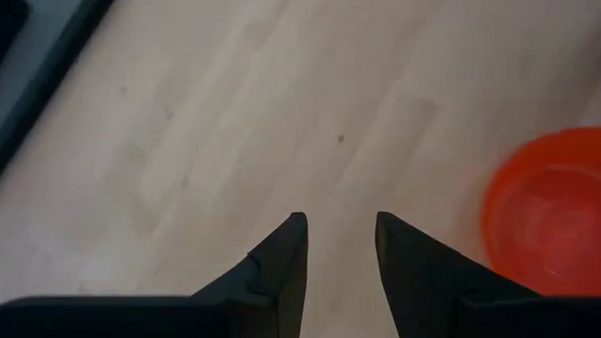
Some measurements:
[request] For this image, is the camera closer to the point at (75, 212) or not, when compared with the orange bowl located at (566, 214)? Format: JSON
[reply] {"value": false}
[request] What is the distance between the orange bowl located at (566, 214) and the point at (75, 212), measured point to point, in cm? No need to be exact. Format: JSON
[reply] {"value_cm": 44}
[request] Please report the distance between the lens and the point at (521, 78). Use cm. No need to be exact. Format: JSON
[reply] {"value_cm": 25}
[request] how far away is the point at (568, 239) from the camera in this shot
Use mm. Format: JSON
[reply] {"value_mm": 217}
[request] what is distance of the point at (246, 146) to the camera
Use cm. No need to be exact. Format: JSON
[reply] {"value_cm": 31}
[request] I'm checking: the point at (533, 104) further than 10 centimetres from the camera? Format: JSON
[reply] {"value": true}
